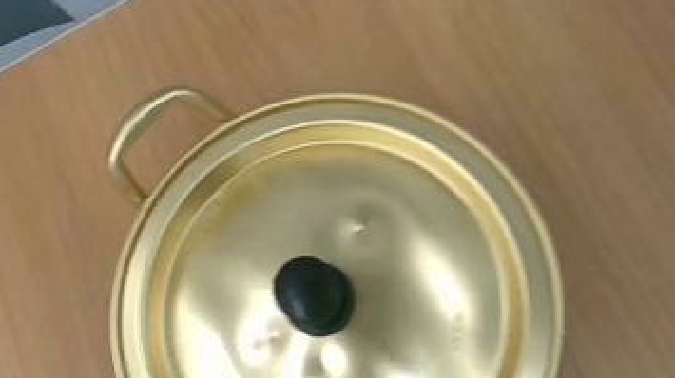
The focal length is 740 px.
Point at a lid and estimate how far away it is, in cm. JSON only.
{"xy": [362, 291], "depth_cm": 28.4}
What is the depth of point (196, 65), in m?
0.401
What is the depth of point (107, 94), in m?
0.415
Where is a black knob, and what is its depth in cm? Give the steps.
Pixel: (316, 295)
Endpoints: (276, 278), (351, 315)
Apparent size = √((351 − 276)² + (315 − 278)²) = 84 px
Real size ≈ 3.0 cm
Depth = focal length × real size / apparent size = 740 × 3.0 / 84 = 26.4 cm
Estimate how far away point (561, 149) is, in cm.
33.4
